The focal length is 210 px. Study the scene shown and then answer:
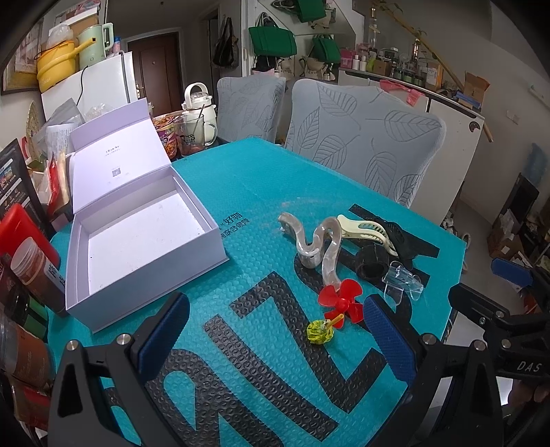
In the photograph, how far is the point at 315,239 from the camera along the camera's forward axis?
24.4 cm

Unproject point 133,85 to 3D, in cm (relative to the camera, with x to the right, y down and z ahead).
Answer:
(-67.8, -70.8, 65.9)

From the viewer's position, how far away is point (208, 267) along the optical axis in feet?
0.82

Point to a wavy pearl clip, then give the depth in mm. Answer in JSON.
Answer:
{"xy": [316, 244], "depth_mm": 239}

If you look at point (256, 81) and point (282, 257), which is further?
point (256, 81)

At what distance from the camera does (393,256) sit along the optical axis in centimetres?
26.9

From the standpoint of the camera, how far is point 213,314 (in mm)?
213

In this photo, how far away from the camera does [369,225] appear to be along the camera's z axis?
264mm

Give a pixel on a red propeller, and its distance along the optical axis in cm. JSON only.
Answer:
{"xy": [341, 301], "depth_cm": 19.7}

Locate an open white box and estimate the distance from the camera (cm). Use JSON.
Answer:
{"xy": [137, 234], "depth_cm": 29.7}

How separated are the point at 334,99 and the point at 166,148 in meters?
0.48

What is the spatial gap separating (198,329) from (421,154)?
0.53 meters

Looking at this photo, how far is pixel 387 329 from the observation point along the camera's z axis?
77 mm

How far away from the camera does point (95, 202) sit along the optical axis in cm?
27.8

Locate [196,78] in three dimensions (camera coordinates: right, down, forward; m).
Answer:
(-1.238, -2.466, 2.550)

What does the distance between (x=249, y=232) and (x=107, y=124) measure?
0.46m

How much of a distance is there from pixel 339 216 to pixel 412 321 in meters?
0.17

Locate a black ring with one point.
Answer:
[371,263]

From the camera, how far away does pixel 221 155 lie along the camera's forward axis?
0.48 meters

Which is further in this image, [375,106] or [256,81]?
[256,81]

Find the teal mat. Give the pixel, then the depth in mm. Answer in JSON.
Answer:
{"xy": [261, 206], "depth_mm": 347}
